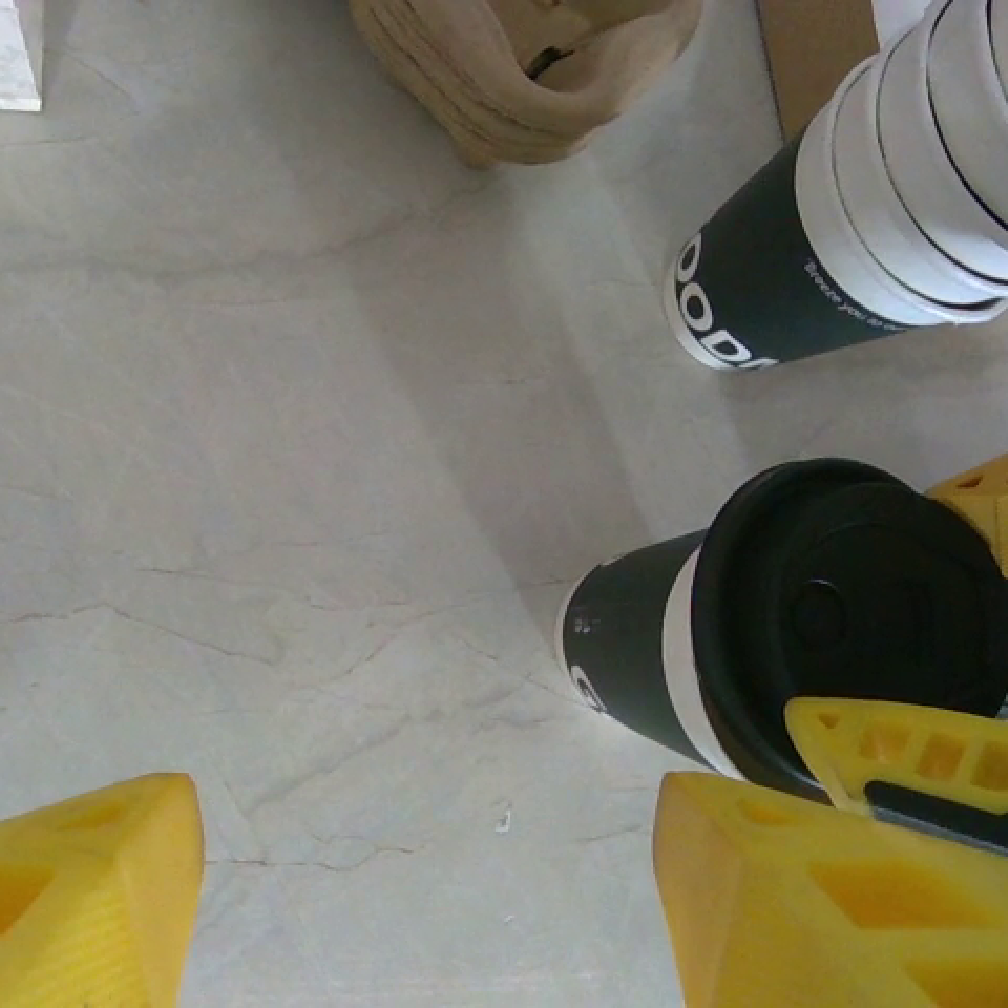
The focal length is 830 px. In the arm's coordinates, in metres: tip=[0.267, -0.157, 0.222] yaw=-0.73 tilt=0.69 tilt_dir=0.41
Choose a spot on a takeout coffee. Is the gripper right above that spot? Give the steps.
Takeout coffee: pixel (748, 633)
Going straight down, the gripper lands at: (235, 701)
Offset right in the picture ~ 0.109 m
Offset up in the picture ~ 0.021 m
Picture right, in the arm's axes = (cos(yaw), sin(yaw)) = (cos(-0.73), sin(-0.73)) = (0.745, -0.667)
Picture up, in the arm's axes = (-sin(yaw), cos(yaw)) = (0.667, 0.745)
Move = offset right * picture right + offset up * picture up = 0.109 * (0.745, -0.667) + 0.021 * (0.667, 0.745) = (0.095, -0.057) m
New position = tip + move = (0.267, -0.157) + (0.095, -0.057) = (0.362, -0.214) m
Length of the move = sqrt(0.095**2 + (-0.057)**2) = 0.111 m
Lined up (within 0.02 m)? 0.111 >= 0.02, so no
